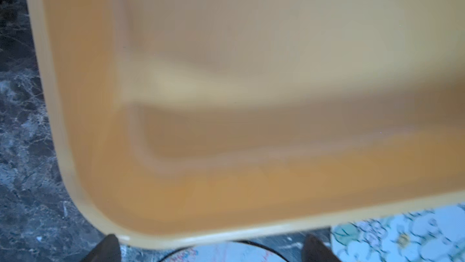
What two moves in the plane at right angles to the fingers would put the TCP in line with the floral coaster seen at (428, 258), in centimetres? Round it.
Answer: 21 to the right / 11 down
